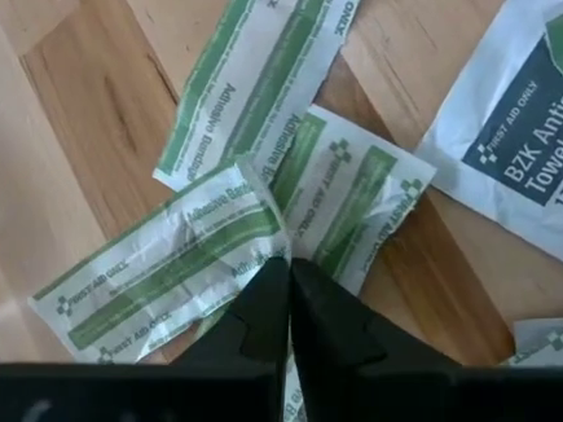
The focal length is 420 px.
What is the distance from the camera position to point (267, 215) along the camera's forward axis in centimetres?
11.0

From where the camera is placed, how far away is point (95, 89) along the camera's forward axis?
126 mm

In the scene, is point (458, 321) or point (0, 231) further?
point (0, 231)

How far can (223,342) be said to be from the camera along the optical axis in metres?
0.063

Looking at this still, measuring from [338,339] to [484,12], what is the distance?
0.267 feet

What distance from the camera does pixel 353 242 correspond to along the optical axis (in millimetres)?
104

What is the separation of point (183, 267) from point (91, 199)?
0.038 meters

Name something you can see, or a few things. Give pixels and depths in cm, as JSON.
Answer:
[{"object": "green-and-white strip packet", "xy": [158, 268], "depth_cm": 12.1}, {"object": "folded green strip", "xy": [350, 188], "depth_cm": 10.4}, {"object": "towelette packet", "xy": [541, 153], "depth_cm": 9.4}]

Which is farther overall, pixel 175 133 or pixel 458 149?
pixel 175 133

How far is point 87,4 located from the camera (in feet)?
0.414

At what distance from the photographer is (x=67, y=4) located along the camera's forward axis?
128mm

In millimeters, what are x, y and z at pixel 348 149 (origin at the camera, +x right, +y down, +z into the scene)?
(16, -15, 105)

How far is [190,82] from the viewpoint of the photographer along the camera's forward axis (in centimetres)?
11.7

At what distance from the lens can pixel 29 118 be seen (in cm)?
13.4

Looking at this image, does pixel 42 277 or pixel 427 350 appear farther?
pixel 42 277

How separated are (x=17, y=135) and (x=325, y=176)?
0.105 meters

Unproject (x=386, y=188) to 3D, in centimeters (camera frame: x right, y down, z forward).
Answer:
(2.5, -0.5, 10.3)

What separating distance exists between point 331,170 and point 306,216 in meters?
0.013
